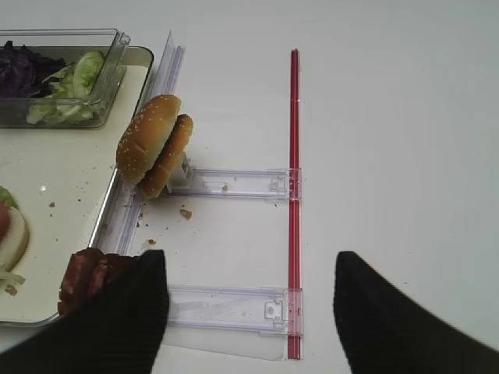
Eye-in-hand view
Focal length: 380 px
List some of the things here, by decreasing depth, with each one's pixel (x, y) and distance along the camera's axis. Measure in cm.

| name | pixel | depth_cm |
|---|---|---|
| purple cabbage | [23, 71] | 44.9 |
| green lettuce | [78, 79] | 44.2 |
| clear plastic container | [79, 89] | 43.6 |
| white tray | [59, 180] | 40.7 |
| green lettuce | [7, 199] | 38.9 |
| sandwich | [14, 229] | 35.4 |
| brown sausage | [5, 217] | 35.0 |
| sesame seed bun | [157, 178] | 33.7 |
| sandwich | [151, 147] | 31.6 |
| sesame seed bun | [143, 141] | 31.4 |
| red rod | [294, 343] | 30.7 |

